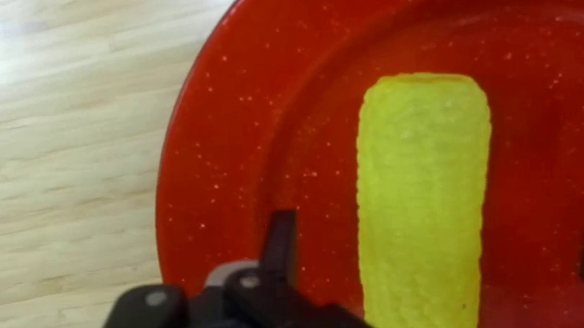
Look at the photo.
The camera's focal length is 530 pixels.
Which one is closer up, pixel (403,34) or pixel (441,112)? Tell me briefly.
Pixel (441,112), it seems.
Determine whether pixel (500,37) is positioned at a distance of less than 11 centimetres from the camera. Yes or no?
no
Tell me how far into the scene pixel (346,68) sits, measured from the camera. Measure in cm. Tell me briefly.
Approximately 18.3 centimetres.
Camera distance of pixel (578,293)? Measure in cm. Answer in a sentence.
It's about 19.0 centimetres away.
